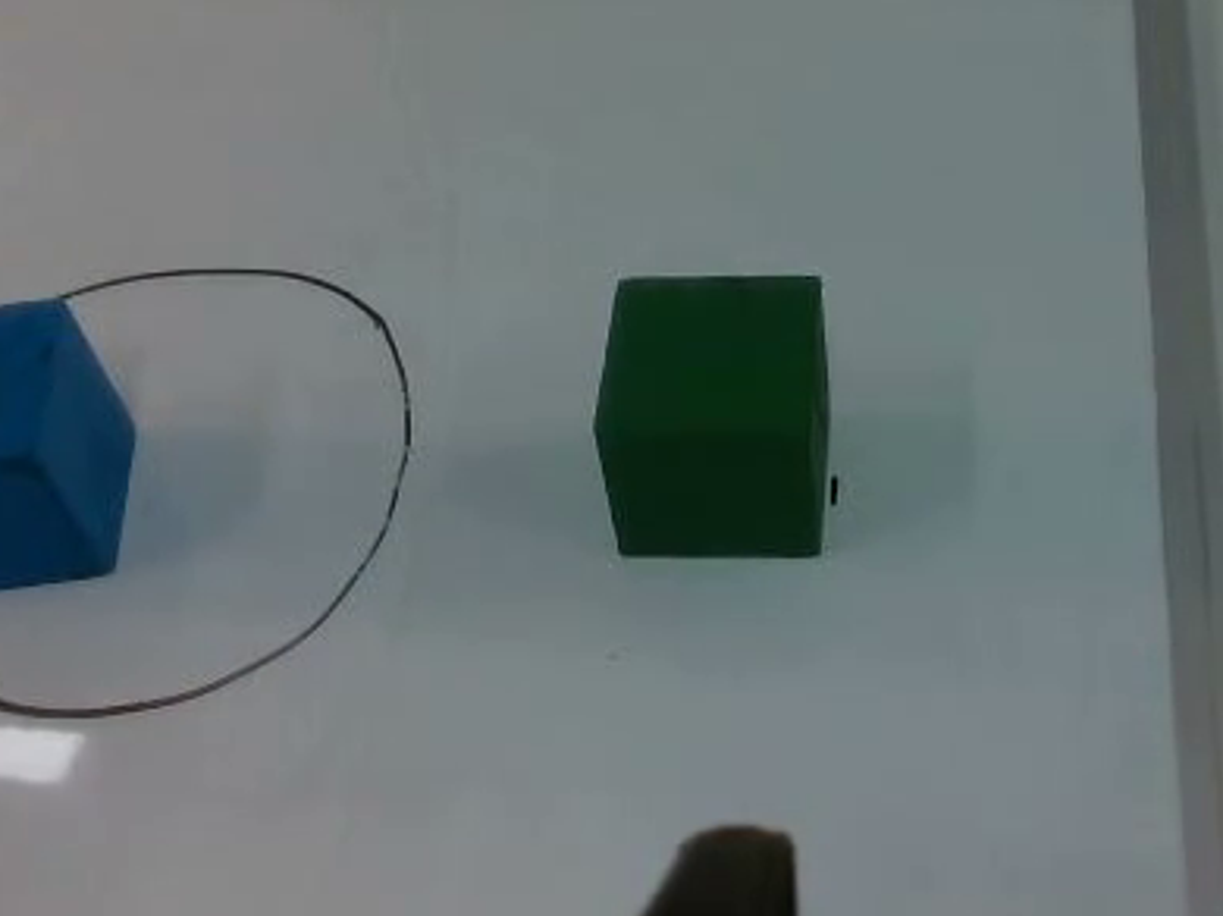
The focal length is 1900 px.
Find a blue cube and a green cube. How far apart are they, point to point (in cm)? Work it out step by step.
Blue cube: at (1, 443), depth ~ 43.0 cm
Green cube: at (716, 415), depth ~ 42.2 cm
Offset across the image ~ 16.0 cm
Depth offset = 43.0 - 42.2 = 0.8 cm
Total distance = sqrt(offset across the image**2 + depth offset**2) = sqrt(16.0**2 + 0.8**2) = 16.0 cm
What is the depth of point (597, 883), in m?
0.408
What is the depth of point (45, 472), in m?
0.433
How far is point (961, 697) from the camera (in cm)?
43.2
